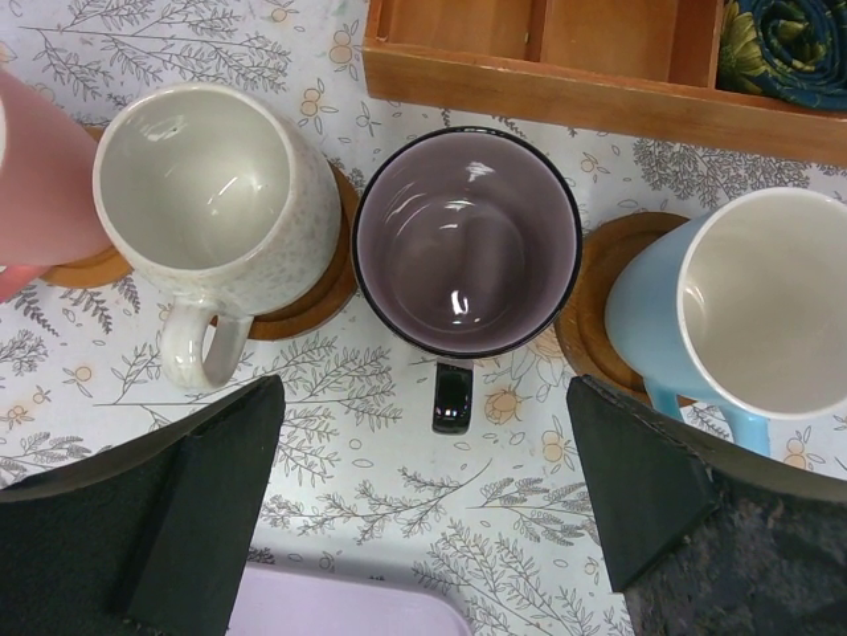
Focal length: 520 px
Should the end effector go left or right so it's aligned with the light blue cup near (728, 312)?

Relative to the gripper, the light blue cup near (728, 312) is on the right.

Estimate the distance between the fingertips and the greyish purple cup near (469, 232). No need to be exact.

From the fingertips, the distance to the greyish purple cup near (469, 232) comes to 15 centimetres.

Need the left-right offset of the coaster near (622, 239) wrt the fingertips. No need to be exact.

The lateral move that lines the hand up with the coaster near (622, 239) is 11 centimetres right.

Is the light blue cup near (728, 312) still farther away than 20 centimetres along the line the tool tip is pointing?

No

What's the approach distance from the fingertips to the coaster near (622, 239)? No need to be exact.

Only counting the approach direction, the coaster near (622, 239) is forward of the fingertip plane by 14 centimetres.

